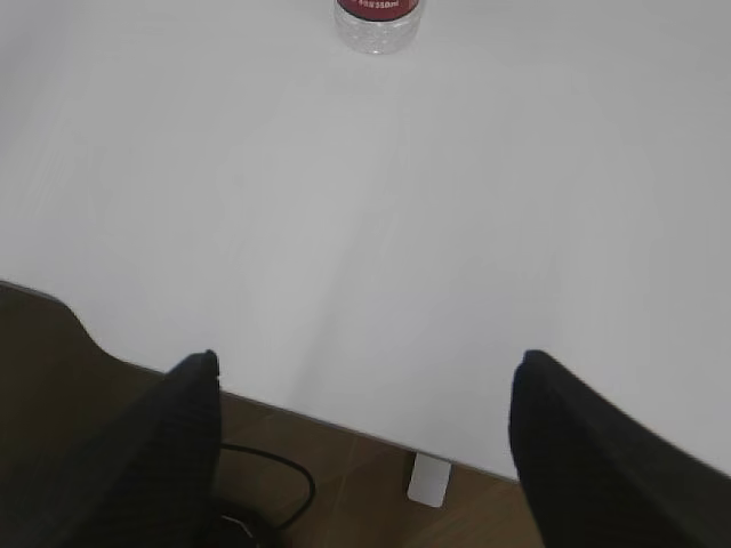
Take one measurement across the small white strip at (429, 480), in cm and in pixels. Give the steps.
Actual span ≈ 6.8 cm
Opposite edges: (410, 476), (446, 485)
Span in the image = √((446 − 410)² + (485 − 476)²) = 37 px
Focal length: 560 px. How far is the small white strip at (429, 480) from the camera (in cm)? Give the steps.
Depth = focal length × actual span ÷ span in the image = 560 × 6.8 ÷ 37 = 102.9 cm
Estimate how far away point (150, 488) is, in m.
0.082
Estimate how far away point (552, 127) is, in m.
0.394
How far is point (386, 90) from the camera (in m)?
0.404
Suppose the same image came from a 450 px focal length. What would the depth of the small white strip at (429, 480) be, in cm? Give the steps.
Depth = focal length × actual span ÷ span in the image = 450 × 6.8 ÷ 37 = 82.7 cm
